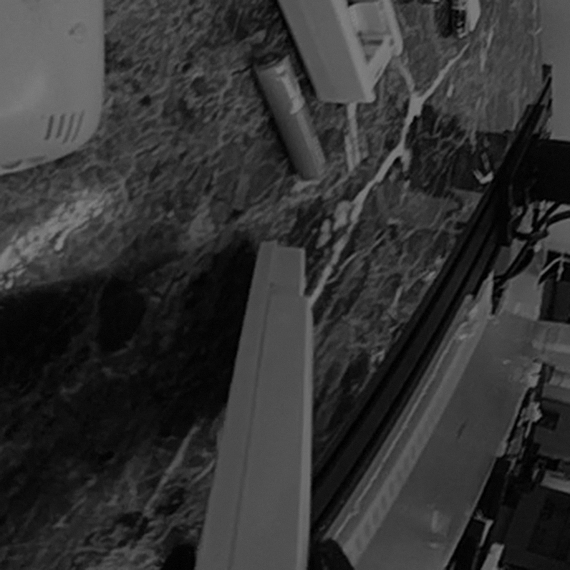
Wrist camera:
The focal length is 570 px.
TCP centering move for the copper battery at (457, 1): right 11.6 centimetres, then up 10.8 centimetres
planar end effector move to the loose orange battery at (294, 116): right 1.2 centimetres, then up 6.0 centimetres
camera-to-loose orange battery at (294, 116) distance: 16.2 centimetres
